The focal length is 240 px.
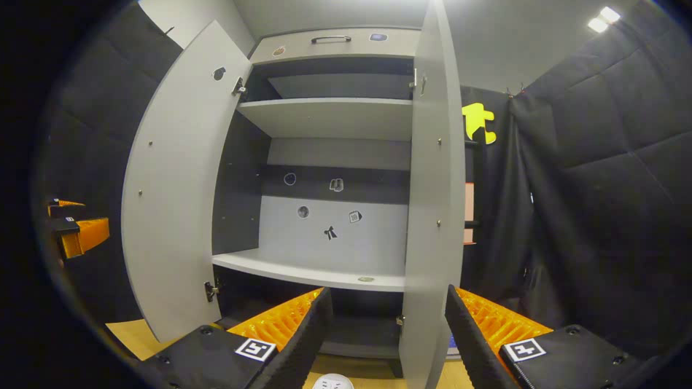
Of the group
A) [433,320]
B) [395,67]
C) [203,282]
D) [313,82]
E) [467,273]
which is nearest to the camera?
[433,320]

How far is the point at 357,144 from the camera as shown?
75.9 centimetres

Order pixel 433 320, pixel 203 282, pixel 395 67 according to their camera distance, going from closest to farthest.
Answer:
1. pixel 433 320
2. pixel 203 282
3. pixel 395 67

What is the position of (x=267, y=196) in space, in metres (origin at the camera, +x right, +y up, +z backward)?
(-0.275, -0.008, -0.778)

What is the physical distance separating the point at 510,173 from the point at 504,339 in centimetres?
115.0

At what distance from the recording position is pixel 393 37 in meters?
0.502

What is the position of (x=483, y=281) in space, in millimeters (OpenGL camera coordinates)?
(624, -478, -890)

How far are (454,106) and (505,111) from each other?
3.881 ft

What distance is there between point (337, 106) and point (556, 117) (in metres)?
0.908

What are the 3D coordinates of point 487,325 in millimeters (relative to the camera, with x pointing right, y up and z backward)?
(66, -76, -83)

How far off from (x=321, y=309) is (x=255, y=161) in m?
0.680

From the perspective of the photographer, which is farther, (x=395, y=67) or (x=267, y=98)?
(x=267, y=98)

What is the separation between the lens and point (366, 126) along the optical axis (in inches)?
25.59

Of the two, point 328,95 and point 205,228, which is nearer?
point 205,228

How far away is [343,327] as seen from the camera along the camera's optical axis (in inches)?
20.42

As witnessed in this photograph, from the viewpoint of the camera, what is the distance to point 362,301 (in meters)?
0.634

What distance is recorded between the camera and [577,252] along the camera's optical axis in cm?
50.8

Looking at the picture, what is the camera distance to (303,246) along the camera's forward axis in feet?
2.453

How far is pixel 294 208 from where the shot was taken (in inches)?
30.10

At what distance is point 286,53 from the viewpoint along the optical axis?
538 millimetres

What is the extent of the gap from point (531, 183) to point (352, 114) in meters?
0.915

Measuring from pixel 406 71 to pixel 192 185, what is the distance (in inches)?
24.86
